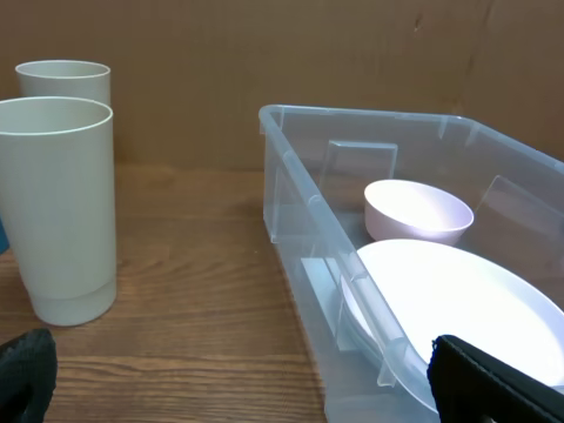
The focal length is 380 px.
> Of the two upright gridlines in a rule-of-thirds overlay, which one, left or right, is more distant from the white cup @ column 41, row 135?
right
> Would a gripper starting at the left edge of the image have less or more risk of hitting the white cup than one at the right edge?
more
